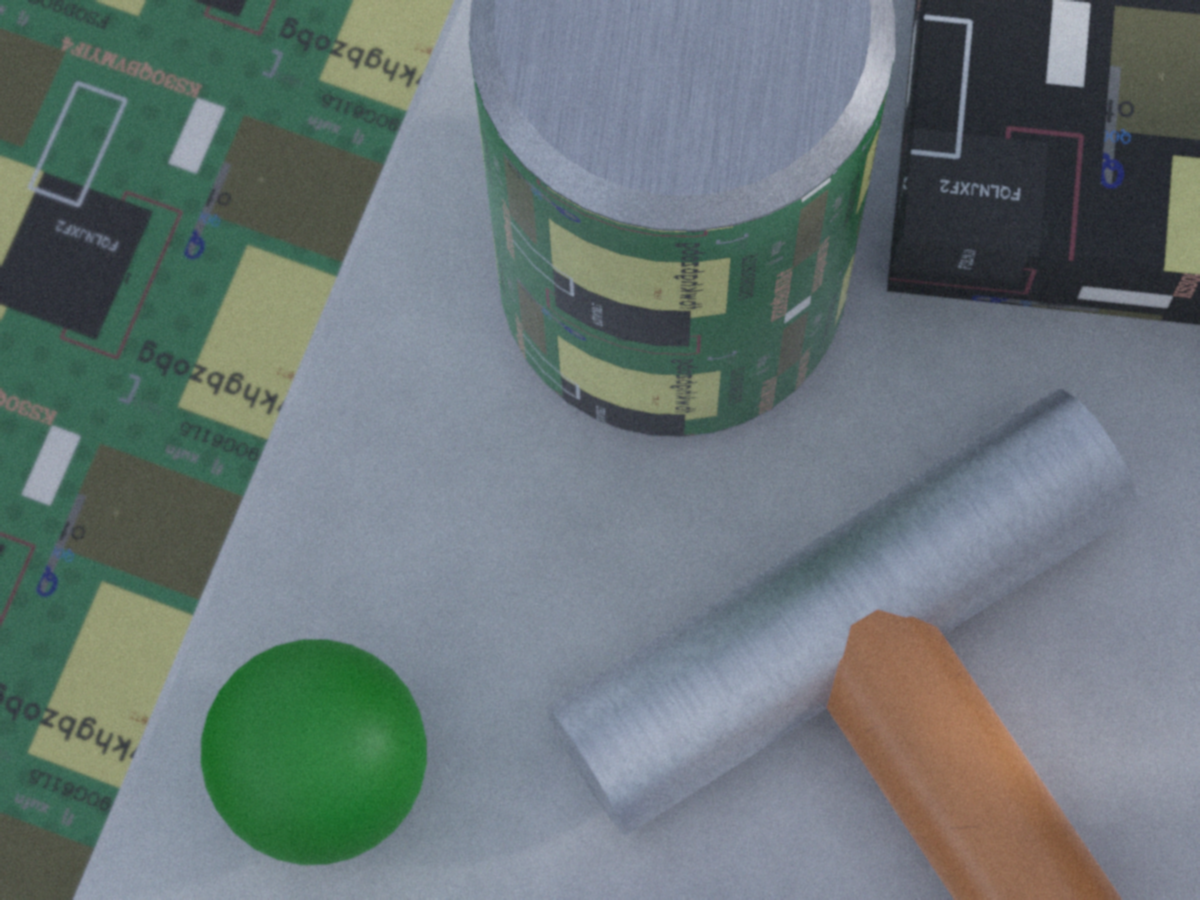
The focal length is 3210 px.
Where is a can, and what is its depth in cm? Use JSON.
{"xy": [677, 193], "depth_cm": 48.6}
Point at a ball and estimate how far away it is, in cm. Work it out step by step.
Position in the image: (313, 752)
Edge pixels: (200, 752), (426, 752)
Size in pixels = 426 - 200 = 226 px
Real size ≈ 3.9 cm
Distance from the camera = focal length · real size / size in pixels = 3210 · 3.9 / 226 = 55.4 cm
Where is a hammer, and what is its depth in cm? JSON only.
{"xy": [879, 660], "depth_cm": 56.4}
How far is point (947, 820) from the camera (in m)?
0.558
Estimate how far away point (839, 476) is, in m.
0.600
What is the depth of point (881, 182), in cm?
61.6
